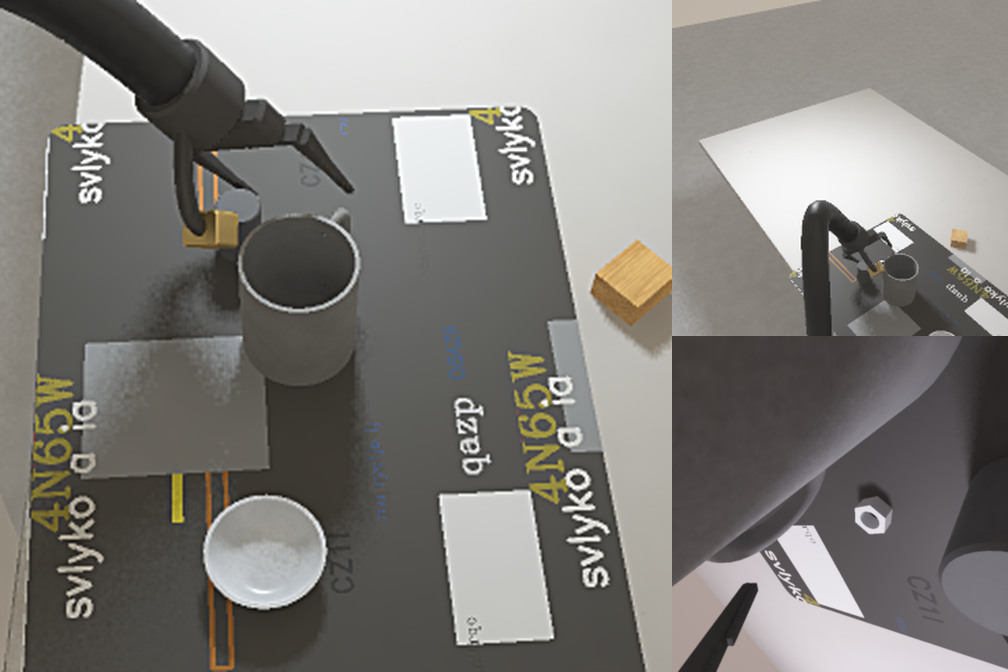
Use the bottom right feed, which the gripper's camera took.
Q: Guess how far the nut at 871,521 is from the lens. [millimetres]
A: 147
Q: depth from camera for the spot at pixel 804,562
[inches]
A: 9
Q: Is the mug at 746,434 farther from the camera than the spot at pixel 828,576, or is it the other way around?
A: spot at pixel 828,576
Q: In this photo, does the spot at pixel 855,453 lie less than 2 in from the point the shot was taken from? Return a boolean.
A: False
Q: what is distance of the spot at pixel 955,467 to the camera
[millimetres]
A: 104
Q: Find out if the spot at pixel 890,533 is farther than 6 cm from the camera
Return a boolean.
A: True
